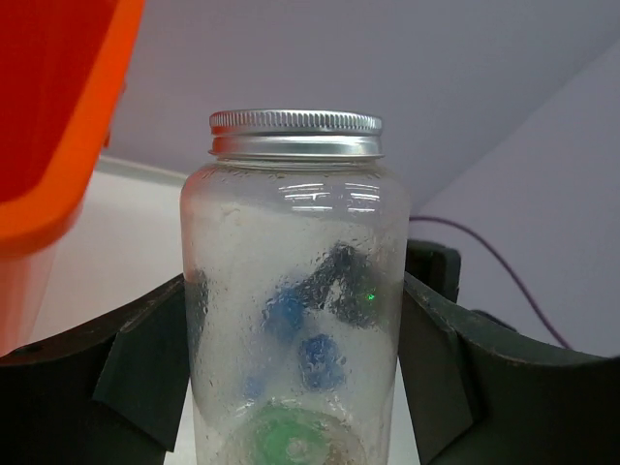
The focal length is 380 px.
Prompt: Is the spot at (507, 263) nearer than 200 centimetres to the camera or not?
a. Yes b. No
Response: a. Yes

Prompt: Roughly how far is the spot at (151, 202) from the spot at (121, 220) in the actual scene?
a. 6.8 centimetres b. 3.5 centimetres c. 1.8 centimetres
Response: a. 6.8 centimetres

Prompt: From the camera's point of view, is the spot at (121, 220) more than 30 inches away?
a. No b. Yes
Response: a. No

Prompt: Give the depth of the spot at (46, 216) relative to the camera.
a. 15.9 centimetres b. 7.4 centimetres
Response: a. 15.9 centimetres

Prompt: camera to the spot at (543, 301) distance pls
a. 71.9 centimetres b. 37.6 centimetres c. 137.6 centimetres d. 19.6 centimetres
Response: a. 71.9 centimetres

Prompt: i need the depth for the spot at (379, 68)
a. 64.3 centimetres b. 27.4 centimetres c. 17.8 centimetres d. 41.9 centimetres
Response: a. 64.3 centimetres

